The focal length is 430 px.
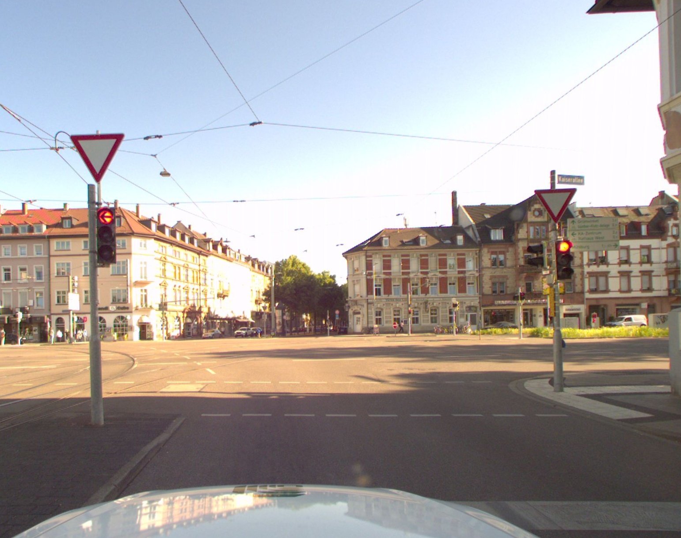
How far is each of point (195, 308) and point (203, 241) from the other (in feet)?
43.3

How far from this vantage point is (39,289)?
51728mm

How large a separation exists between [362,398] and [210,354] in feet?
41.3

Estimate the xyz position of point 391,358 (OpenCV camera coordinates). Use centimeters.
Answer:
(192, 356, 1750)

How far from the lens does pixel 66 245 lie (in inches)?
2103

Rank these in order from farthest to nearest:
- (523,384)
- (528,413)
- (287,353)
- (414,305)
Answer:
(414,305)
(287,353)
(523,384)
(528,413)

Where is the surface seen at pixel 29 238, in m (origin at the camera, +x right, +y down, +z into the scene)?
(-41.79, -4.46, 52.00)

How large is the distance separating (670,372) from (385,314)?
166 feet

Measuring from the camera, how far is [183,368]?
43.0ft

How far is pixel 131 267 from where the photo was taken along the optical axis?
2132 inches

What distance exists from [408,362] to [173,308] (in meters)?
52.8

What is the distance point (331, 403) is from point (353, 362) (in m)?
7.96

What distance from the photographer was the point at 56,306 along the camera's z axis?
170ft

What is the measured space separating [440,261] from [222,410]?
186ft

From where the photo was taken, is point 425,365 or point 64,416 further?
point 425,365

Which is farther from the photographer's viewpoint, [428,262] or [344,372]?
[428,262]

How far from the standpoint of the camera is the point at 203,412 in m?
6.77

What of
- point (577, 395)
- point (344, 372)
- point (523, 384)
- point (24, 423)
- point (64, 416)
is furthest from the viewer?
point (344, 372)

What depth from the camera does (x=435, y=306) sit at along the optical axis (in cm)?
6063

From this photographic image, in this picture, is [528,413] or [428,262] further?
[428,262]

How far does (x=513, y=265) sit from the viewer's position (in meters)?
62.8

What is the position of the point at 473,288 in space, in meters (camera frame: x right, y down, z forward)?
(17.27, 2.91, 62.33)

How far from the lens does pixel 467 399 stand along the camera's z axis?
8.76 meters
